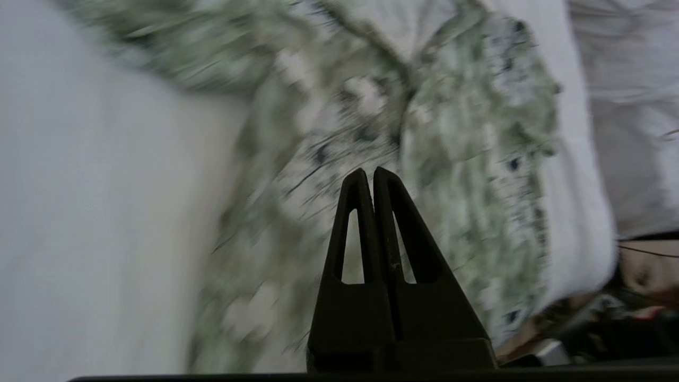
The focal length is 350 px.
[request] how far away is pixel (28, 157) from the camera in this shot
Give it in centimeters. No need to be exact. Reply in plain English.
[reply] The z-distance from the camera to pixel (28, 157) is 23 cm.
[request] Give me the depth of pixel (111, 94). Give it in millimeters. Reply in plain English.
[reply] From the lens, pixel (111, 94) is about 262 mm away.
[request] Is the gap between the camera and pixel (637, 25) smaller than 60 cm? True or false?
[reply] false
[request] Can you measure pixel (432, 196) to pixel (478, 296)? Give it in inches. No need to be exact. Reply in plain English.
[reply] The distance of pixel (432, 196) from pixel (478, 296) is about 5 in.
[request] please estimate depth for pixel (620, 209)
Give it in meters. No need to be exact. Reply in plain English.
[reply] The camera is separated from pixel (620, 209) by 1.06 m.
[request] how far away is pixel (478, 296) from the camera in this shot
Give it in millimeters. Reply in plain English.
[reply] Pixel (478, 296) lies at roughly 418 mm from the camera.
